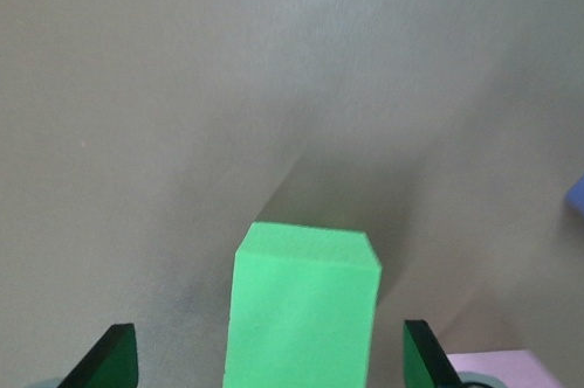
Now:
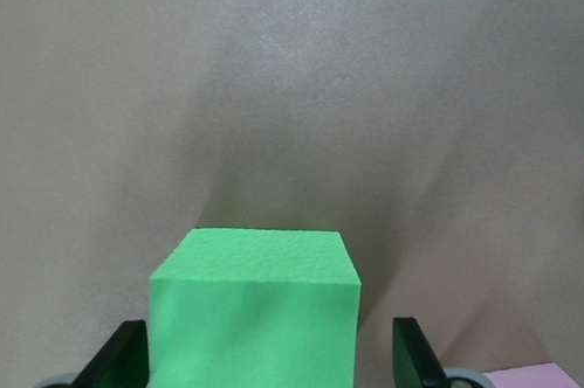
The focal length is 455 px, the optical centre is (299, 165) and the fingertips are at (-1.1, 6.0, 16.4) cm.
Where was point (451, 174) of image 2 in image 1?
[453, 196]
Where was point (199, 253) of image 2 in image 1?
[264, 240]
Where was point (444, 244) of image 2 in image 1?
[444, 249]
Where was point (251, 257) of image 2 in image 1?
[301, 246]
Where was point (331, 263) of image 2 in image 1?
[359, 255]
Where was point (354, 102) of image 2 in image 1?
[383, 135]
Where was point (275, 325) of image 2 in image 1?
[317, 294]
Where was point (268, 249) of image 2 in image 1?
[313, 241]
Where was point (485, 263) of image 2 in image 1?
[475, 266]
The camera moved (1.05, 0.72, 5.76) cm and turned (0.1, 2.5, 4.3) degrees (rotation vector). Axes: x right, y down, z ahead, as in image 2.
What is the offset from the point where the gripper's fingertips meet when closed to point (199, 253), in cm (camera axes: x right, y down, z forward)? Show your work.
Same point in image 1: (264, 240)
Lens distortion: small
Corrected for the turn = (264, 240) rotated by (-0.1, -2.5, -4.3) degrees = (250, 244)
Disparity in x = 250 - 199 = 51 px
Pixels from centre = 250 - 299 = -49 px
Depth = (focal length · move right - pixels from centre · move ahead) / disparity = (455 · 1.05 - (-49) · 5.76) / 51 = (477.75 - (-282.24)) / 51 = 759.99 / 51 = 14.9 cm
Right of the camera = (x - centre x) · depth / focal length = (199 - 299) · 14.9 / 455 = -3.3 cm
Down from the camera = (y - centre y) · depth / focal length = (253 - 165) · 14.9 / 455 = 2.9 cm
From the fingertips = (right, down, depth) - fingertips = (-3.3, 2.9, 14.9) - (-1.1, 6.0, 16.4) = (-2.2, -3.1, -1.5) cm
Is that point where the fingertips would close? no
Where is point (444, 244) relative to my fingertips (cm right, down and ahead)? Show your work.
Same point in image 1: (444, 249)
Lens distortion: small, but there's too little parallax to triangulate reliably
Estimated depth ≈ 18.6 cm
Right of the camera = (x - centre x) · depth / focal length = (444 - 299) · 18.6 / 455 = 5.9 cm
Down from the camera = (y - centre y) · depth / focal length = (244 - 165) · 18.6 / 455 = 3.2 cm
From the fingertips = (right, down, depth) - fingertips = (5.9, 3.2, 18.6) - (-1.1, 6.0, 16.4) = (7.0, -2.8, 2.2) cm
Is that point where the fingertips would close? no
